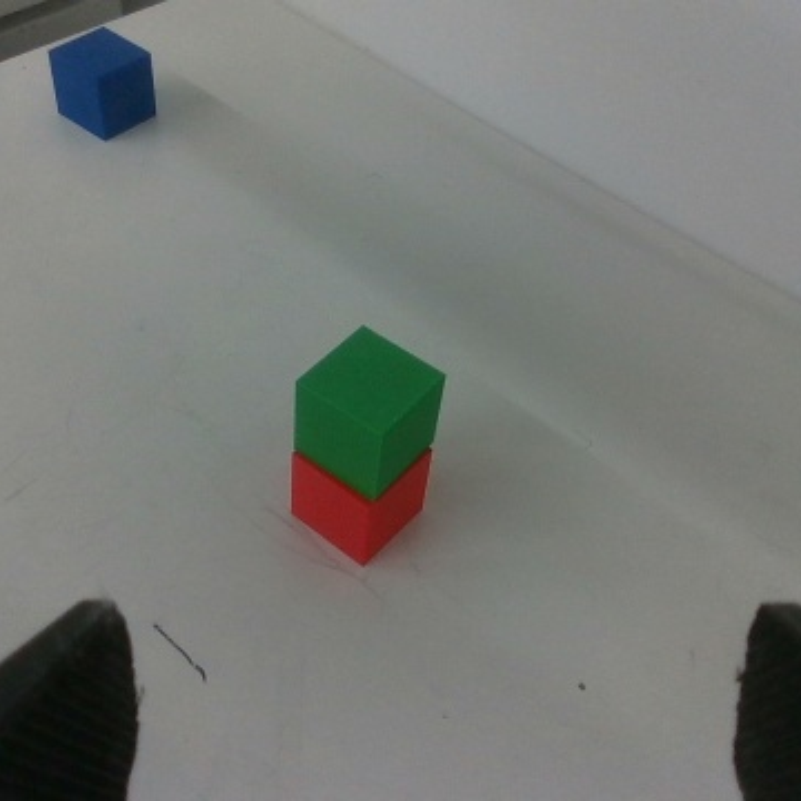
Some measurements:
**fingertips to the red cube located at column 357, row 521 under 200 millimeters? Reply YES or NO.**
NO.

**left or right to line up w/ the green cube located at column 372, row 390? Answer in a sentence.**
With respect to the fingers, the green cube located at column 372, row 390 is located on the left.

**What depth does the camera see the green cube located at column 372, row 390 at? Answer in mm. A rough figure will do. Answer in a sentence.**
The picture puts the green cube located at column 372, row 390 at a depth of 452 millimeters.

